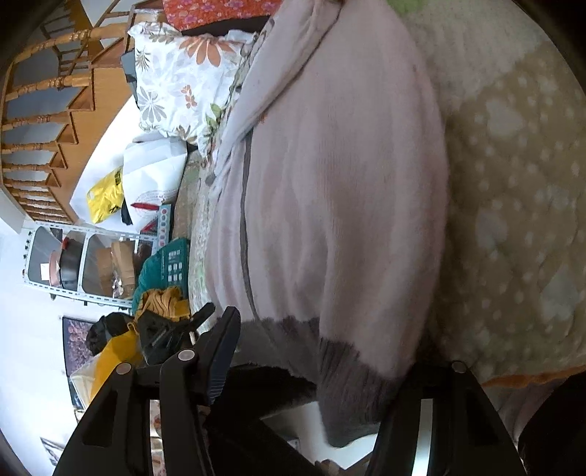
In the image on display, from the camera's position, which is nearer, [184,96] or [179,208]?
[184,96]

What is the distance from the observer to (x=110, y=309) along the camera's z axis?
0.98 metres

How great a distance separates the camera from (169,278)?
773mm

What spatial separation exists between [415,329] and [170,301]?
796 millimetres

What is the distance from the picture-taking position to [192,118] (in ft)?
1.87

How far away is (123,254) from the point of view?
98.9 cm

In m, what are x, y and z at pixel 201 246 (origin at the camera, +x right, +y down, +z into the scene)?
(-0.224, -0.012, 0.545)

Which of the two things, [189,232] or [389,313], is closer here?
[389,313]

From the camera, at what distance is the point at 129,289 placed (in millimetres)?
978

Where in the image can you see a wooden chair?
[48, 88]

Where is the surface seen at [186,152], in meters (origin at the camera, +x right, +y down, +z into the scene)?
(-0.453, -0.433, 0.846)

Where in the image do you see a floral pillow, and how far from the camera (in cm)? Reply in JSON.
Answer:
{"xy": [183, 84], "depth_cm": 45.8}

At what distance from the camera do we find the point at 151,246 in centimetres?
112.8

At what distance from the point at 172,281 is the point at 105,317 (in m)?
0.77

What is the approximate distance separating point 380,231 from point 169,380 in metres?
0.10

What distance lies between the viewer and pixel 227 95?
49.5 cm

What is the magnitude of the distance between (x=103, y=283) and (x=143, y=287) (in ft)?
1.73

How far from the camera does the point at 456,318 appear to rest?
0.06 metres

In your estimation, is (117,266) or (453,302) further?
(117,266)
